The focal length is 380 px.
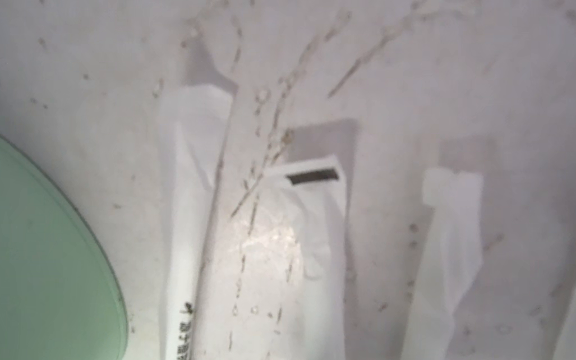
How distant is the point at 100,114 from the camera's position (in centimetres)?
9.1

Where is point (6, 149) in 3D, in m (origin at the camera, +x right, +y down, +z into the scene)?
(-0.074, -0.007, 0.102)

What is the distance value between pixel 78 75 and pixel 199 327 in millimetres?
69

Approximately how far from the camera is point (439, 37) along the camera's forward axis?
64mm

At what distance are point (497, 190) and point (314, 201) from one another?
0.035 metres

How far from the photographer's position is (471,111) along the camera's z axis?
0.066 metres

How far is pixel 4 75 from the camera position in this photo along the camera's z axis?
96mm

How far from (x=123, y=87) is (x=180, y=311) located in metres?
0.054

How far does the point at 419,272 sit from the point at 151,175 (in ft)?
0.212

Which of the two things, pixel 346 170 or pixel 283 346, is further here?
pixel 283 346

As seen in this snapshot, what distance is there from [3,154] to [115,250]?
3.6cm

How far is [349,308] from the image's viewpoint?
89 mm

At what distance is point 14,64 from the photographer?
0.093 meters

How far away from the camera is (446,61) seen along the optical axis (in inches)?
2.53

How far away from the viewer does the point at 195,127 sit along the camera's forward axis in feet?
0.273

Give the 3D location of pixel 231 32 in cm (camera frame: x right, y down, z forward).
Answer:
(-1.1, -2.5, 7.4)

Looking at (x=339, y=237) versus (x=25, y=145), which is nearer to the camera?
(x=339, y=237)

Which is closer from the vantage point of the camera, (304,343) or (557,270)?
(557,270)

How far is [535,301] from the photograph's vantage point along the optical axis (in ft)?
0.241

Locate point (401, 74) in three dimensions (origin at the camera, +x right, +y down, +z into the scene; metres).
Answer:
(0.019, -0.016, 0.067)

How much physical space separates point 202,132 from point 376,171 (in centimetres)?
3.7
